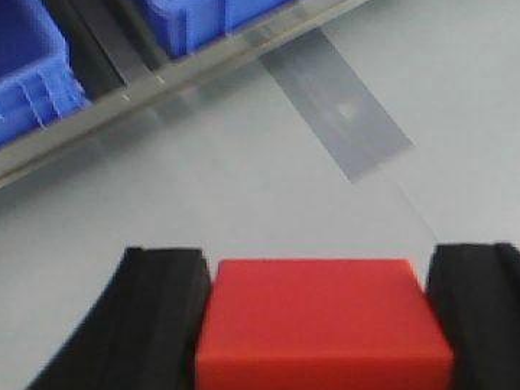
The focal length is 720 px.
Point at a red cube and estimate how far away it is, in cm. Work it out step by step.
Location: (324, 354)
Opposite edges: (197, 365), (451, 365)
Apparent size = 451 - 197 = 254 px
Physical size: about 3.6 cm
Depth = focal length * physical size / apparent size = 720 * 3.6 / 254 = 10.2 cm
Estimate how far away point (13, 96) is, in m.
0.884
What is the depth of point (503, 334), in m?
0.101
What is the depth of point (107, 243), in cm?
113.1
